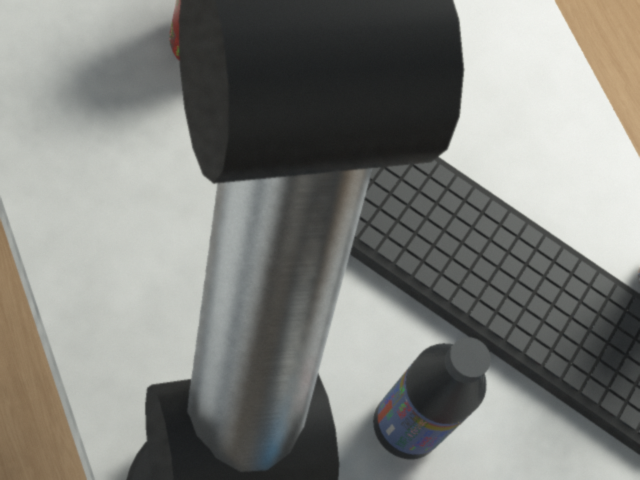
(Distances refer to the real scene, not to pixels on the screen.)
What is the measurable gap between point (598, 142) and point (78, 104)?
0.489 m

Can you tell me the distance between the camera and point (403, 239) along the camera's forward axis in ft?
3.513

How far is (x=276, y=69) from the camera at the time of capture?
0.512m

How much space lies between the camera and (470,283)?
1.066 metres

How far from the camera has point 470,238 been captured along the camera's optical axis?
3.563 ft

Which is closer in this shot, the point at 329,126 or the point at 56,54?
the point at 329,126

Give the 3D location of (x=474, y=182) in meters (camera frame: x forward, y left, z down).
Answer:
(1.116, -0.139, -0.052)

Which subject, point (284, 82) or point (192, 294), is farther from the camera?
point (192, 294)

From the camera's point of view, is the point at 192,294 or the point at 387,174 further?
the point at 387,174

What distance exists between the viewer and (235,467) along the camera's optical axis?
75.8 centimetres

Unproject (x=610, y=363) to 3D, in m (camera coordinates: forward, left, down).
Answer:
(1.063, -0.249, 0.106)

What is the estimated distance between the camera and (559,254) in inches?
43.42

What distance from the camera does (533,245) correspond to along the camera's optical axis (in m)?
1.097

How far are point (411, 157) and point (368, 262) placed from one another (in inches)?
19.65

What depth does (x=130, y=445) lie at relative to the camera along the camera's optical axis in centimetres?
95.7

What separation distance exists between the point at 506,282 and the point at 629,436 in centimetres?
16.5

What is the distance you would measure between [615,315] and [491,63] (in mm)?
278
